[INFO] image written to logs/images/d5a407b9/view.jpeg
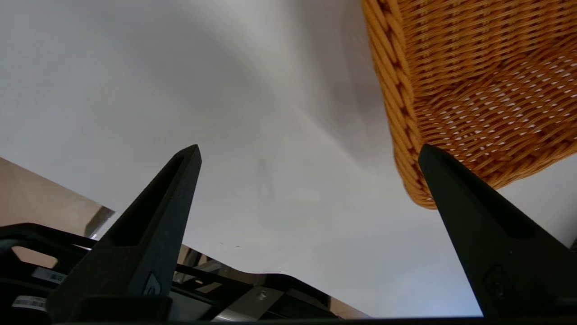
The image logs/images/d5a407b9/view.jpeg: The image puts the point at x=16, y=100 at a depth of 18.7 cm.
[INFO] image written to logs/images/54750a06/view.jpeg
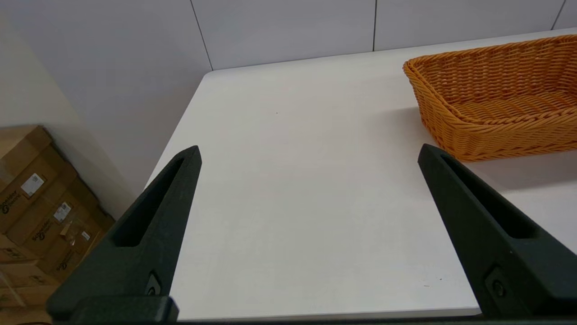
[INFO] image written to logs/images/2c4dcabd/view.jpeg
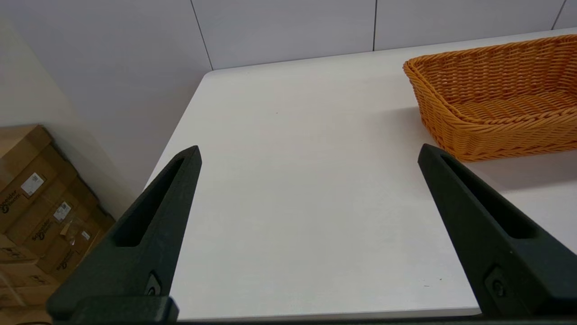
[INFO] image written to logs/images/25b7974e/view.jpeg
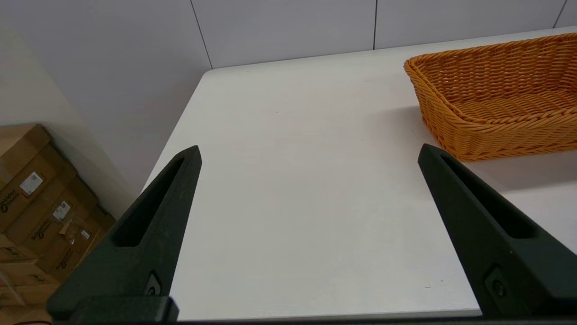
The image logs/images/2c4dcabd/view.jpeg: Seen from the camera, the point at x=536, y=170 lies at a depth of 37.7 cm.
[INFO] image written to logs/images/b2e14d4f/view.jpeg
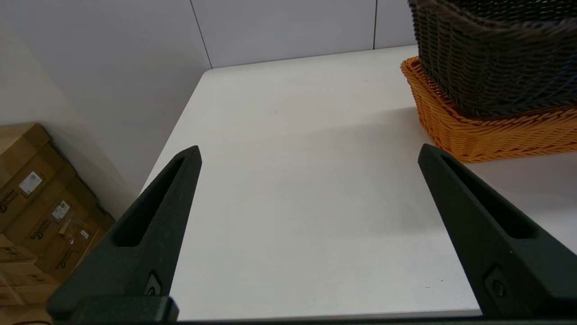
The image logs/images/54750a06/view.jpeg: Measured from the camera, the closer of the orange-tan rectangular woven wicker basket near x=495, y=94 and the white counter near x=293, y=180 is the white counter.
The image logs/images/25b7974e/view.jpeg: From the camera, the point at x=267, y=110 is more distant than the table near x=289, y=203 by 15.9 cm.
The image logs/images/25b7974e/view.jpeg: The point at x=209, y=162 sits 44.4 cm from the camera.
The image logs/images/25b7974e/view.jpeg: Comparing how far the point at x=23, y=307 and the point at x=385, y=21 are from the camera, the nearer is the point at x=385, y=21.
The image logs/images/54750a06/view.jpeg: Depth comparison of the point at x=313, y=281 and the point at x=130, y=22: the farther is the point at x=130, y=22.
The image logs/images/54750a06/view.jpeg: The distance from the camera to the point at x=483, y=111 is 47.0 cm.
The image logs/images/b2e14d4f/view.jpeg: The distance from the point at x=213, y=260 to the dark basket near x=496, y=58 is 35.5 cm.
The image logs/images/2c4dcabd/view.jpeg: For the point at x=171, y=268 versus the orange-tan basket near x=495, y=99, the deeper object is the orange-tan basket near x=495, y=99.
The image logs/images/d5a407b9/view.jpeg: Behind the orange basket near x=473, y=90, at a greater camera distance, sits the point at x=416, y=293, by 18.4 cm.
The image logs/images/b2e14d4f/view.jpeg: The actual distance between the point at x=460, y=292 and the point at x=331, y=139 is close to 26.4 cm.
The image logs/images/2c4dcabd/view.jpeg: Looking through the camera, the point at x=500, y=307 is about 7.5 cm away.
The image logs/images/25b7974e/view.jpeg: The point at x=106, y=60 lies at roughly 64.6 cm from the camera.
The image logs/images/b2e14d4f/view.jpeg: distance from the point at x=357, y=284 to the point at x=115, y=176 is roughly 86.6 cm
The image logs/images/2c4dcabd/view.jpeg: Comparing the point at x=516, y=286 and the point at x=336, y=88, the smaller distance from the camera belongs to the point at x=516, y=286.
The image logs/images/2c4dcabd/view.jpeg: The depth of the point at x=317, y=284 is 29.6 cm.
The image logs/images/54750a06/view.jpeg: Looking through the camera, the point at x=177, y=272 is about 31.9 cm away.
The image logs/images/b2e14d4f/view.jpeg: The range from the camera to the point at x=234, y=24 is 61.4 cm.
